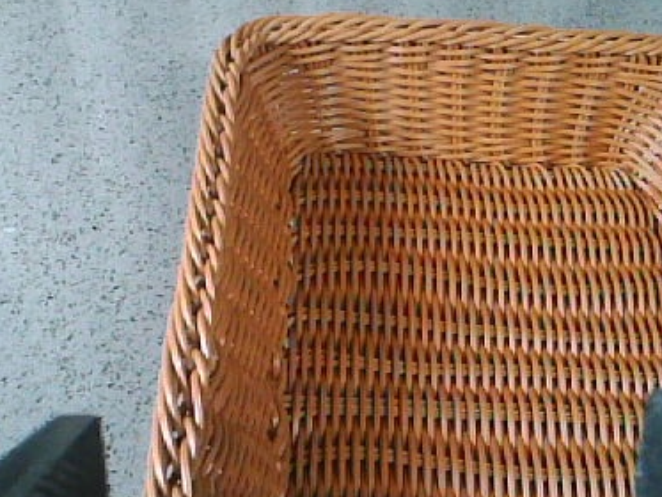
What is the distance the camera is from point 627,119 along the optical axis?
1.362ft

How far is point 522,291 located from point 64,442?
0.30m

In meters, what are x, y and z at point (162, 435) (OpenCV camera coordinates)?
(-0.050, 0.056, 0.266)

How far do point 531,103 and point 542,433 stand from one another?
16.3 cm

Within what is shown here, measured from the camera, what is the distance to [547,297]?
14.65 inches

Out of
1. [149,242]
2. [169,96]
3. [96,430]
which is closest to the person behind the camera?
[96,430]

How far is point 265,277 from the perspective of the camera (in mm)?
351

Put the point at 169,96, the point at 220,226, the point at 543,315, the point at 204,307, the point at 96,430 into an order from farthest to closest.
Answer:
the point at 169,96 > the point at 543,315 > the point at 220,226 > the point at 204,307 > the point at 96,430

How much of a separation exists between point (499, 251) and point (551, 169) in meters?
0.06

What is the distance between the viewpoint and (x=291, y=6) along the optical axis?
51.7 cm

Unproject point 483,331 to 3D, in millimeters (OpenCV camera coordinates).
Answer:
(64, 35, 360)

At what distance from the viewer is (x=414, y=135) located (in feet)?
1.38

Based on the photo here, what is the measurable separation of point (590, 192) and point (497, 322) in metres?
0.09

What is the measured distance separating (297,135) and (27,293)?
0.14m

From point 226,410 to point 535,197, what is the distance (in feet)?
0.64

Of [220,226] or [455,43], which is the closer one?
[220,226]

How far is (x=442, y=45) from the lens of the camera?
1.310 feet

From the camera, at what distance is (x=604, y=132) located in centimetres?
41.8

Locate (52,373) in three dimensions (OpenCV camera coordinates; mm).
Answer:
(-109, 49, 353)

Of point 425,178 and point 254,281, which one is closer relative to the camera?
point 254,281

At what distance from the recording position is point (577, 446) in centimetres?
32.6

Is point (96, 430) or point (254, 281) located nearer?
point (96, 430)

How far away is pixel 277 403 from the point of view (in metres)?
0.33
